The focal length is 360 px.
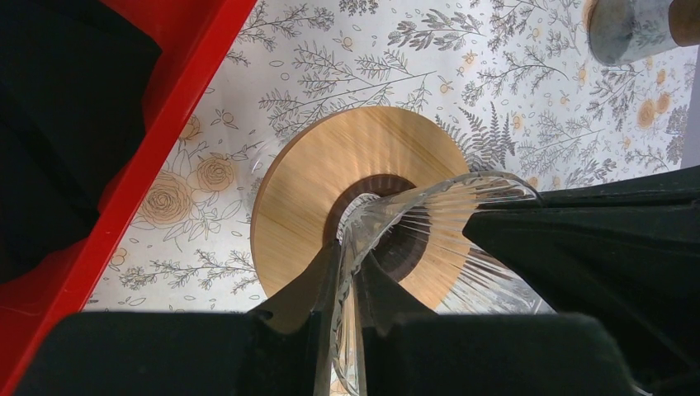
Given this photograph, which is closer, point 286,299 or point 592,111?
point 286,299

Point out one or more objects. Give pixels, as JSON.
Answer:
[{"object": "glass dripper", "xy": [429, 216]}]

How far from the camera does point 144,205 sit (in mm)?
254

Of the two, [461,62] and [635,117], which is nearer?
[461,62]

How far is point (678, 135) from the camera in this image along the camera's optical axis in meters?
0.537

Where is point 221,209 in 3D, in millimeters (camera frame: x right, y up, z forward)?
(-102, -6, 278)

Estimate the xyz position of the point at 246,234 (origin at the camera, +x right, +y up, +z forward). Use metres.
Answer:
(-0.086, -0.027, 0.290)

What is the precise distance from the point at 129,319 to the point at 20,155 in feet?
0.689

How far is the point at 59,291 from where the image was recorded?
0.176 metres

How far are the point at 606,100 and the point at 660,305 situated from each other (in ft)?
1.451

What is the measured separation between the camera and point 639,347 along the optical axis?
11.7cm

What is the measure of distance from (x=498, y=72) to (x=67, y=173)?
1.226ft

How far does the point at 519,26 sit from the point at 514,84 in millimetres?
58

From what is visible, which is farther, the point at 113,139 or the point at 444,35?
the point at 444,35

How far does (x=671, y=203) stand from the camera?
0.337 ft

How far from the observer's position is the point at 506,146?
1.286 feet

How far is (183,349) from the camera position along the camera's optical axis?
0.031 metres

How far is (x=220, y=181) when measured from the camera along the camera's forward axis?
273mm
